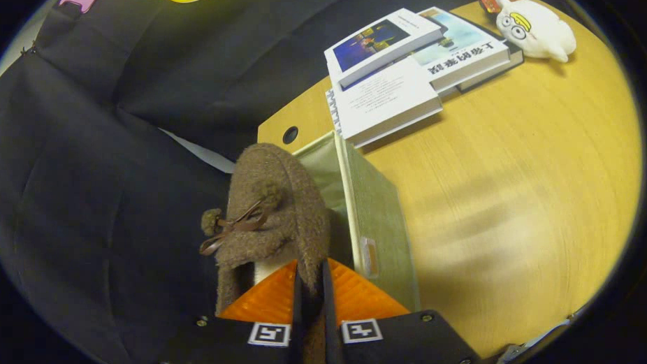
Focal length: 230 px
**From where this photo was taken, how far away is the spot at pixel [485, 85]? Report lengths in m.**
Along the camera's viewing axis, the spot at pixel [485, 85] is 0.280 metres out.

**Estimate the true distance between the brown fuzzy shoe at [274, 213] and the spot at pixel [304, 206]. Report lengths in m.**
The spot at pixel [304, 206] lies at a distance from the brown fuzzy shoe at [274, 213] of about 0.024 metres.

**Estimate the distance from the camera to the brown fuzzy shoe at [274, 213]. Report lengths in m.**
Seen from the camera, the brown fuzzy shoe at [274, 213] lies at a depth of 0.165 metres.

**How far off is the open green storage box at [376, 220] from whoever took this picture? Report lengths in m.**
From the lens, the open green storage box at [376, 220] is about 0.210 metres away.

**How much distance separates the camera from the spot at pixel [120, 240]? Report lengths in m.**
The depth at the spot at pixel [120, 240] is 0.501 metres.

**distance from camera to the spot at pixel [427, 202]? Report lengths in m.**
The camera sees the spot at pixel [427, 202] at a depth of 0.293 metres.

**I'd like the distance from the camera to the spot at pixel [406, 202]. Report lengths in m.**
The camera is separated from the spot at pixel [406, 202] by 0.314 metres.

